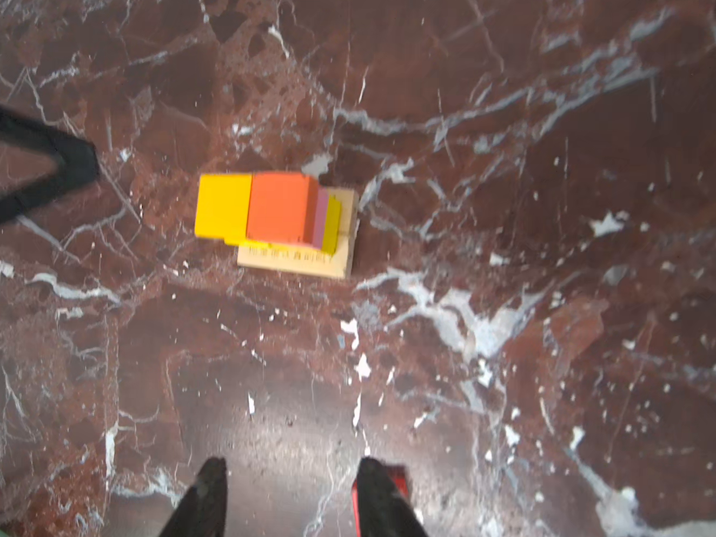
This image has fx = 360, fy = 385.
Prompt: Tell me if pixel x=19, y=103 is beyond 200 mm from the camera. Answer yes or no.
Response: Yes.

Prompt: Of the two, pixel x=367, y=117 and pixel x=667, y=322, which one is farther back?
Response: pixel x=367, y=117

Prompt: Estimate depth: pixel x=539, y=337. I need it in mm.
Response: 213

